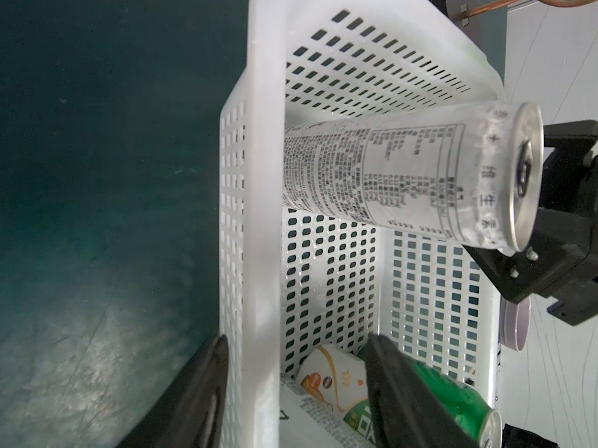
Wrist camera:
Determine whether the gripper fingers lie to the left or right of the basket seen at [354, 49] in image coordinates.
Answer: left
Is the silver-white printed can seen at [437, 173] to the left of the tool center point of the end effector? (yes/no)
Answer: no
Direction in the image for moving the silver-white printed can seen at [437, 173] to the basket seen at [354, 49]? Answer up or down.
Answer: up
